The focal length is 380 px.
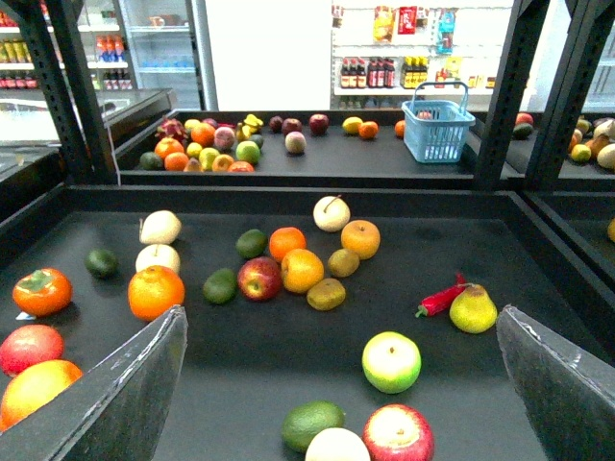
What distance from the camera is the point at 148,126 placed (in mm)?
1606

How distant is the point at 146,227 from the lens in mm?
868

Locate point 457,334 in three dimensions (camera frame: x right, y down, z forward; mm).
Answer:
(257, 169, 649)

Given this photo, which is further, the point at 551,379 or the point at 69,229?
the point at 69,229

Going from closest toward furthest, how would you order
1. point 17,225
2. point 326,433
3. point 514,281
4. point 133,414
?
point 133,414 → point 326,433 → point 514,281 → point 17,225

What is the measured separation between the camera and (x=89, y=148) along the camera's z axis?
39.11 inches

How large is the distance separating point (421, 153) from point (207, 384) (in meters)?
1.096

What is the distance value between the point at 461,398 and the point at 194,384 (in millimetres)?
392

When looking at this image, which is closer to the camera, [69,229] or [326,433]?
[326,433]

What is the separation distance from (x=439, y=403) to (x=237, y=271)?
0.460 meters

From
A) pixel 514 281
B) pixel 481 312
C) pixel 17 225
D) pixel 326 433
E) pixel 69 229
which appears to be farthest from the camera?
pixel 69 229

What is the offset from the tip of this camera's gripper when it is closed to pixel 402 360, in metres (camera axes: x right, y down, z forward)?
(0.125, 0.152, 0.432)

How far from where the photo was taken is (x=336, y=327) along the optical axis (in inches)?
26.28

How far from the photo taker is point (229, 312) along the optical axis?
70.2 centimetres

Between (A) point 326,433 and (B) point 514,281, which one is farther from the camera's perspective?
(B) point 514,281

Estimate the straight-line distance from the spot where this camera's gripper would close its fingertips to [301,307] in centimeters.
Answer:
62.1

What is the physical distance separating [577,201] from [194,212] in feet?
3.354

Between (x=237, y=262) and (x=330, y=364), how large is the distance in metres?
0.334

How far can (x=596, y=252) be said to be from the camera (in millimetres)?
751

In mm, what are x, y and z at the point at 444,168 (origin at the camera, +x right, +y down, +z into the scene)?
(477, -233, 1326)

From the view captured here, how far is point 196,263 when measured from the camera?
2.739ft

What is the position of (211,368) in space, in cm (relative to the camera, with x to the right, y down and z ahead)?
(-14.9, 20.8, 59.7)

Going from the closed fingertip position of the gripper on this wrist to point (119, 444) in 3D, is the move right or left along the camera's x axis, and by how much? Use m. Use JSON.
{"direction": "left", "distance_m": 0.044}

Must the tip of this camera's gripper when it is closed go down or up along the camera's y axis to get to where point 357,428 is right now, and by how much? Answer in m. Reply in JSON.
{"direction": "down", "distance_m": 0.236}

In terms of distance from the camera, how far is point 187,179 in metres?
1.101

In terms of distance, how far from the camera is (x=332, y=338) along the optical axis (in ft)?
2.118

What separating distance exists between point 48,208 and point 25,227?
85mm
